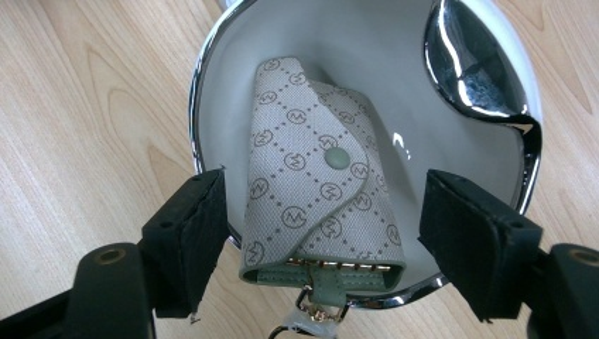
Question: Does pixel (x=328, y=291) appear deeper in the image than pixel (x=31, y=86)?
Answer: No.

Question: How far back from the lens is the white bowl near (x=205, y=85)?
Answer: 118 millimeters.

Question: How far off is the white bowl near (x=205, y=85) from the beige patterned key pouch near (x=318, y=191)?
Answer: 59 millimeters.

